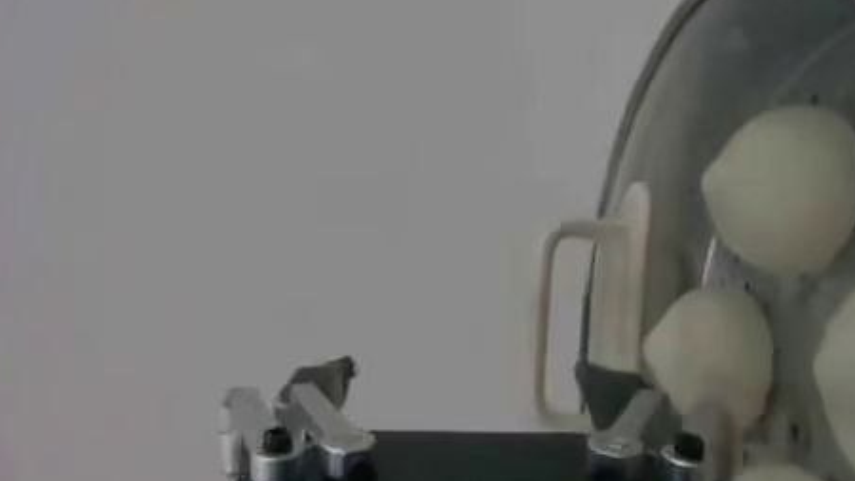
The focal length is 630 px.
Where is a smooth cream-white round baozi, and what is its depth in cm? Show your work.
Location: (783, 181)
Opposite edges: (740, 254), (841, 118)
Apparent size = √((841 − 740)² + (254 − 118)²) = 169 px
Real size ≈ 6.8 cm
Depth = focal length × real size ÷ apparent size = 630 × 6.8 ÷ 169 = 25.3 cm
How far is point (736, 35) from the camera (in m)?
0.27
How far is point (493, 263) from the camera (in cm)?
60.0
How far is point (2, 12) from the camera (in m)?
0.61
